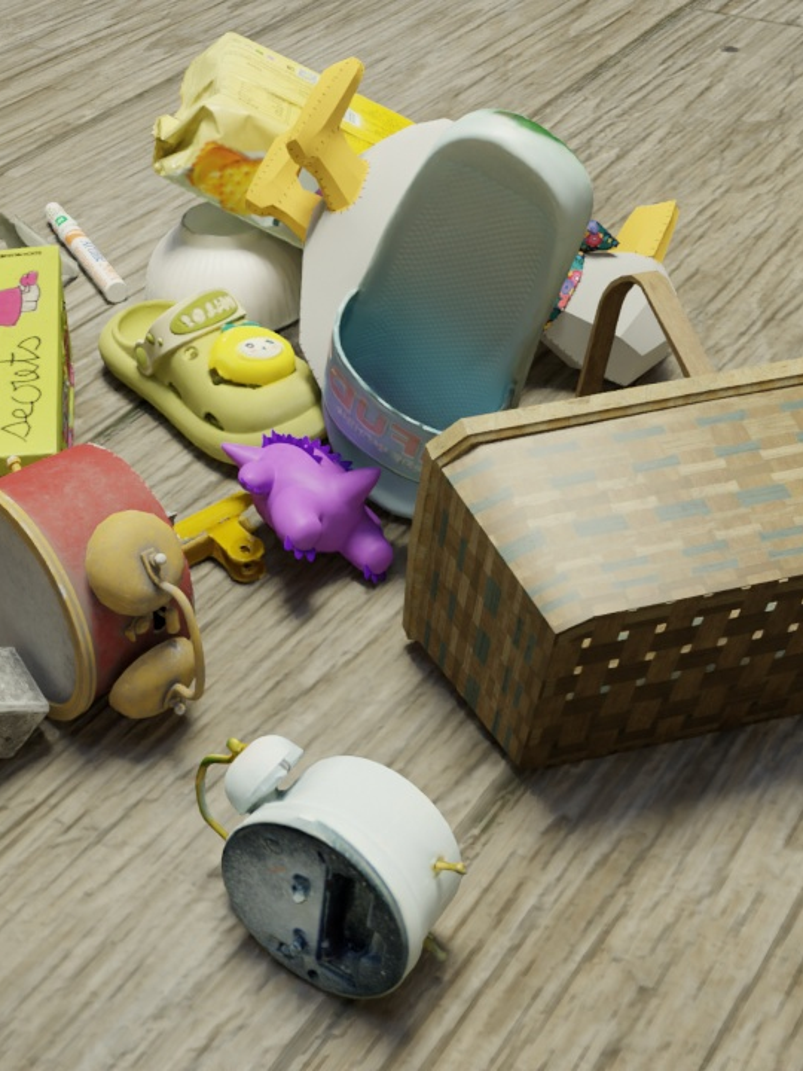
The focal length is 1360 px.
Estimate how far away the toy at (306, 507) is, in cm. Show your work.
Edge pixels: (221, 444), (384, 576)
True size ≈ 10.9 cm
Size in the image = √((384 − 221)² + (576 − 444)²) = 210 px
Distance = focal length × true size / size in the image = 1360 × 10.9 / 210 = 70.6 cm
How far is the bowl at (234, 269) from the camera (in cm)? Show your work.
Edge pixels: (151, 255), (300, 292)
True size ≈ 10.4 cm
Size in the image = √((300 − 151)² + (292 − 255)²) = 154 px
Distance = focal length × true size / size in the image = 1360 × 10.4 / 154 = 91.8 cm
